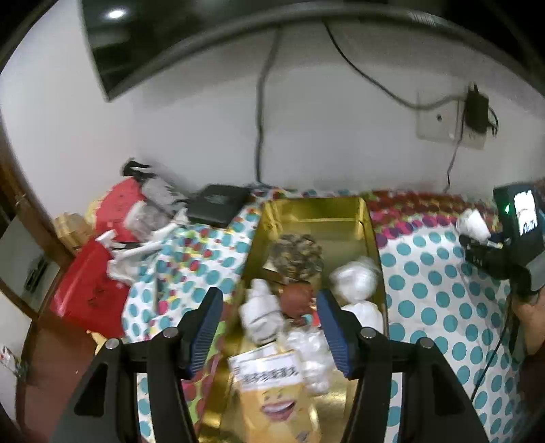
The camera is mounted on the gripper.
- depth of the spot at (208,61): 25.2cm
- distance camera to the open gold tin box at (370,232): 25.0cm
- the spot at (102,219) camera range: 42.3cm
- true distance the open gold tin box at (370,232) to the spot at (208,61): 37.1cm
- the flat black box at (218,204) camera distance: 39.3cm
